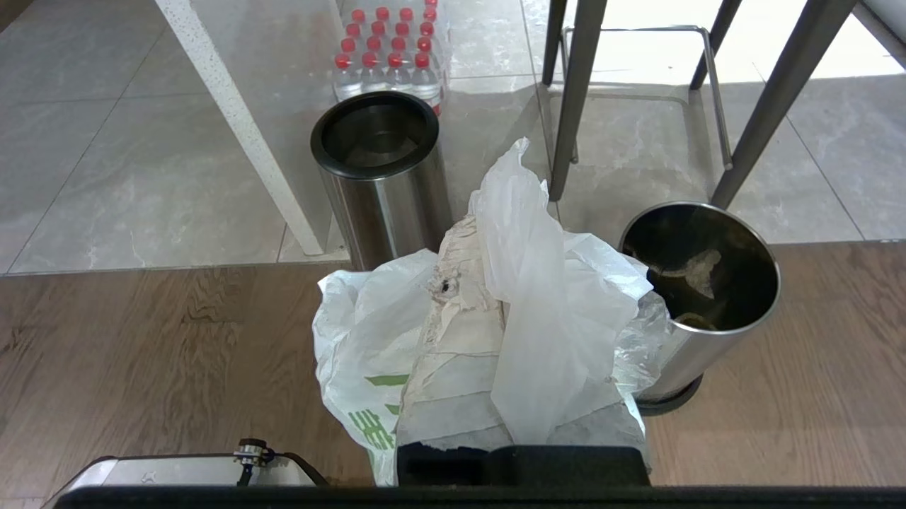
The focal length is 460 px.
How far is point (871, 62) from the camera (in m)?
1.269
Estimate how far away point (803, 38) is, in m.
0.692
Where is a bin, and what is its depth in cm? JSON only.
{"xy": [376, 149], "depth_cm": 84.1}
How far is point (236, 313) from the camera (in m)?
0.914
